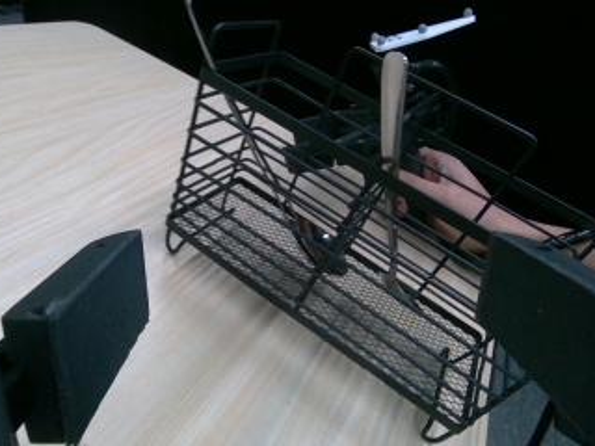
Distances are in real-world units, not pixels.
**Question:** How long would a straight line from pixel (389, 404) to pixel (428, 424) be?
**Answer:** Roughly 2.4 centimetres

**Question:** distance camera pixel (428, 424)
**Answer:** Roughly 21.8 centimetres

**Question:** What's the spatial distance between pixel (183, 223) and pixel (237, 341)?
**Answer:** Roughly 9.7 centimetres

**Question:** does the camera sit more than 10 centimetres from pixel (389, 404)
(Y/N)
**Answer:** Y

